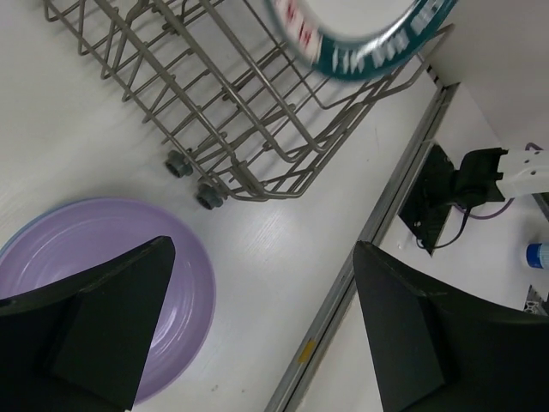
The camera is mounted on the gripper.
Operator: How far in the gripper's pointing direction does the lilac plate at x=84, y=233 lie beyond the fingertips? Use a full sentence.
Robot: In the gripper's forward direction, the gap from the tips to the lilac plate at x=84, y=233 measures 4.1in.
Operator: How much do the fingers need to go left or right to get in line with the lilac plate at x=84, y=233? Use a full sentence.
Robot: Seen from the wrist camera, the lilac plate at x=84, y=233 is offset from the fingertips by 7.0in to the left.
